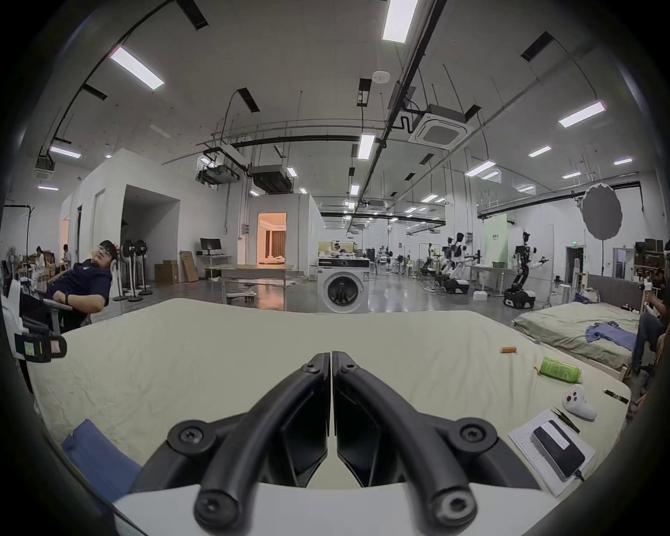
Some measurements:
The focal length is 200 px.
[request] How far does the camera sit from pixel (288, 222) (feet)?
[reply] 23.4
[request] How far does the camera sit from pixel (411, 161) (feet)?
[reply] 25.2
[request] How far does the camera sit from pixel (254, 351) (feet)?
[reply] 2.0
